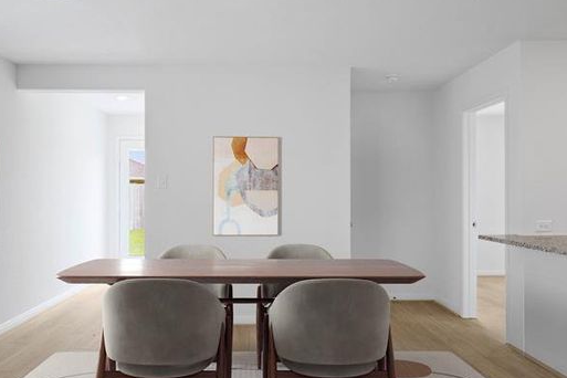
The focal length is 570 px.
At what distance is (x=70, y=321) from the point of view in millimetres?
5487

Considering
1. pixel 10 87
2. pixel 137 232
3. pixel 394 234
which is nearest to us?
pixel 10 87

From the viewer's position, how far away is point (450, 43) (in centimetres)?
468

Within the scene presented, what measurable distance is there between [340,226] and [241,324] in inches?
52.5

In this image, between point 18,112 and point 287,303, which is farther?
point 18,112

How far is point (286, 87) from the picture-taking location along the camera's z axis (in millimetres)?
5392

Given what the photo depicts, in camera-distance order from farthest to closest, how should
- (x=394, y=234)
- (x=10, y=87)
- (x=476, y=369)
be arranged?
(x=394, y=234) > (x=10, y=87) > (x=476, y=369)

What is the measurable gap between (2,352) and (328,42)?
352 centimetres

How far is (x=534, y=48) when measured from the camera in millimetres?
4533

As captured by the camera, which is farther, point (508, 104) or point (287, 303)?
point (508, 104)

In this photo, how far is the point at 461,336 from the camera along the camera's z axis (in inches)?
198

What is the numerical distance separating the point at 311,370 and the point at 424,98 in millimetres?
4835

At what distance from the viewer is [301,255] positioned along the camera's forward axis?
4121mm

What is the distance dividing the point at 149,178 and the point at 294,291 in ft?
10.2

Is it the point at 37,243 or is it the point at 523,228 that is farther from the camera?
the point at 37,243

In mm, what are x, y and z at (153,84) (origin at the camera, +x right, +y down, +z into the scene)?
(-1237, -988, 5360)

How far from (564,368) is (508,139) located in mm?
1802

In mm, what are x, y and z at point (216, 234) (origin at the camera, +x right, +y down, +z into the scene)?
(-636, 430, 5347)

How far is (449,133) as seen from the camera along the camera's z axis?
6239 millimetres

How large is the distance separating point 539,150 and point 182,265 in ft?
9.57

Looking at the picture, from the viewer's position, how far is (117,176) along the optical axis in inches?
333

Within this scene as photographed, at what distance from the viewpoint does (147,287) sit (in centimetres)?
247

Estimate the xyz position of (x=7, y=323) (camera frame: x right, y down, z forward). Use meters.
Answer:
(-2.49, 1.21, 5.07)
